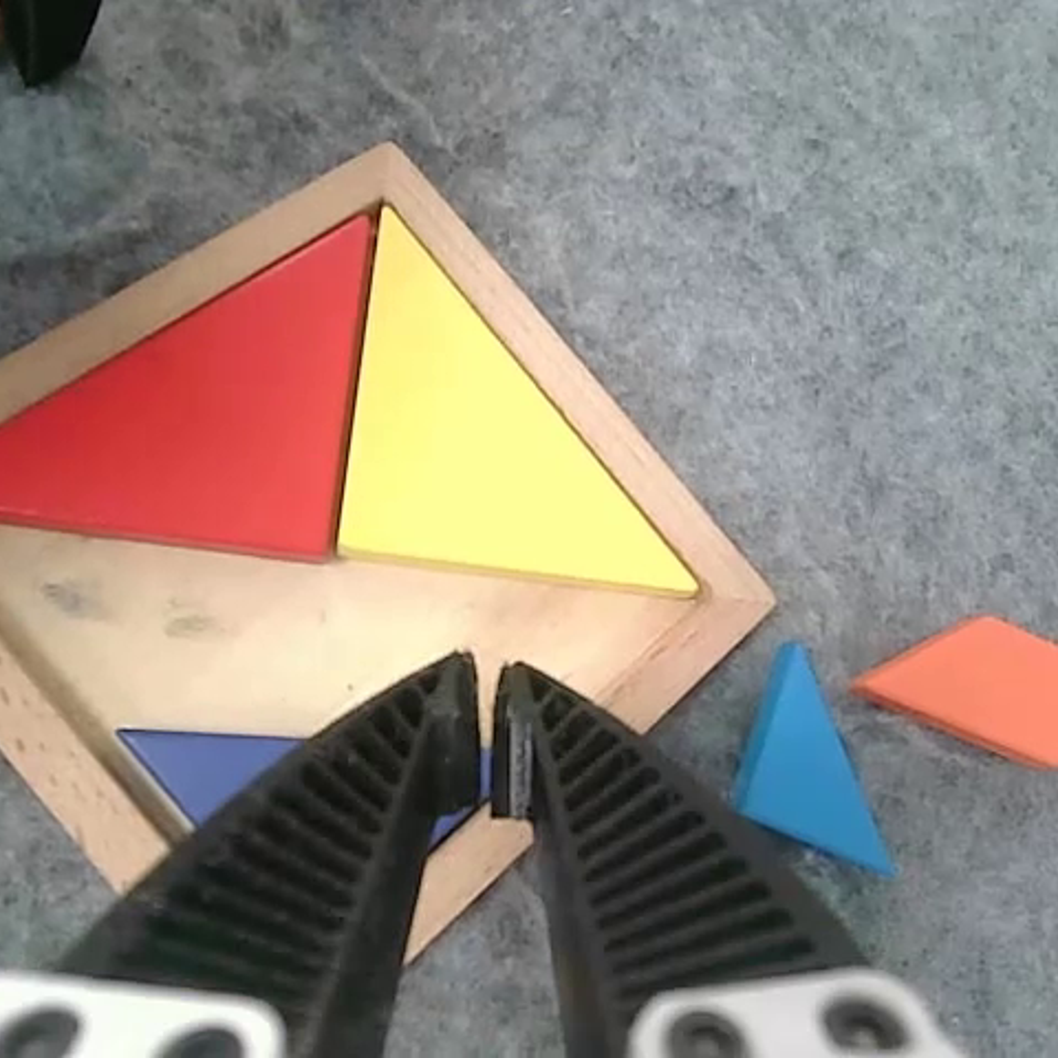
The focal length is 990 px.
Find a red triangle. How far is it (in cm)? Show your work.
Location: (203, 439)
Endpoints: (127, 352), (242, 550)
Size in the image = √((242 - 127)² + (550 - 352)²) = 229 px
Real size ≈ 4.0 cm
Distance from the camera = focal length × real size / size in the image = 990 × 4.0 / 229 = 17.3 cm
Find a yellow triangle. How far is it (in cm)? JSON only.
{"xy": [472, 474], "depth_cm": 18.4}
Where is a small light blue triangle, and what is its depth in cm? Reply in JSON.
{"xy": [794, 783], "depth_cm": 18.7}
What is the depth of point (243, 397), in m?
0.175
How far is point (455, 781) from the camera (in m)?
0.122
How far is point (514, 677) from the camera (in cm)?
13.3
